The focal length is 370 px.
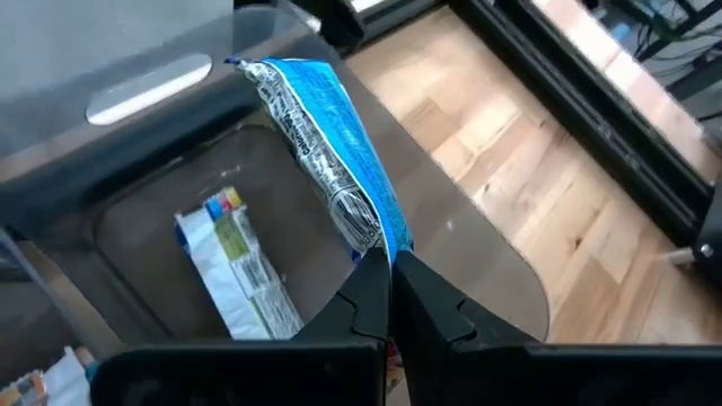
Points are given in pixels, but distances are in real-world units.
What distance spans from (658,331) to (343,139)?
31.9cm

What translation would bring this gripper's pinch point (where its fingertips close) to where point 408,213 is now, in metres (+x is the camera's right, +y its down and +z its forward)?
(0.020, -0.014, 0.139)

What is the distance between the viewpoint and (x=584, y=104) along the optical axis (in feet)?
1.08

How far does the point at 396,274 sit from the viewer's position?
90 millimetres

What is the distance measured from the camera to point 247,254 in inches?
7.00

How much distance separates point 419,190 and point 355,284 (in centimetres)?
18.4

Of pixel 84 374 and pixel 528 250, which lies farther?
pixel 528 250

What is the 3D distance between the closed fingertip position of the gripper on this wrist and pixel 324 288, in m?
0.11

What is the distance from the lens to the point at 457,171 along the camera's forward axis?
276 millimetres

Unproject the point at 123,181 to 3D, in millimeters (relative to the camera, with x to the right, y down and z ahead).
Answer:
(-125, -13, 189)

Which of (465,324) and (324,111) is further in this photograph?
(324,111)

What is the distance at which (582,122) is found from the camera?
0.32 metres

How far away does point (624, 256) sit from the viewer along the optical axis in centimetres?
30.3

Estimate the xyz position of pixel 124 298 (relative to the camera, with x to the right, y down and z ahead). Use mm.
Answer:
(-117, 45, 177)

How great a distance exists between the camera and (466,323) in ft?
0.21

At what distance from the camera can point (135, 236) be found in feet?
0.61

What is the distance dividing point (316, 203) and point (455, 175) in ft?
0.36

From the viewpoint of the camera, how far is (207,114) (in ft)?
0.67

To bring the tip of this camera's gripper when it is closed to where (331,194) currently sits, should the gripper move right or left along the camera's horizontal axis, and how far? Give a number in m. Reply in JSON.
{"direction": "left", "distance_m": 0.020}

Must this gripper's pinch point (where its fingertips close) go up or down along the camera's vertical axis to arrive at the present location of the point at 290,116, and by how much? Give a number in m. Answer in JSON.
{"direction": "up", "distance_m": 0.047}

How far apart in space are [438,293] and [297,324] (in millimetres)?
122

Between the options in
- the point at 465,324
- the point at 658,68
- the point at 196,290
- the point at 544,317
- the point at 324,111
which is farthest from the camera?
the point at 658,68

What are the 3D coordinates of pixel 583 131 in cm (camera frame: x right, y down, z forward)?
(19.9, -6.8, 32.8)

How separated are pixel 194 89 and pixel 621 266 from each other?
1.105 feet

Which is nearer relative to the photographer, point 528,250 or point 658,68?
point 528,250

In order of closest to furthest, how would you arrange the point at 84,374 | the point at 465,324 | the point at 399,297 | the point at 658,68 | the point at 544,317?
the point at 465,324 < the point at 399,297 < the point at 84,374 < the point at 544,317 < the point at 658,68

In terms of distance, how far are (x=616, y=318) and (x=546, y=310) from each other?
67 mm
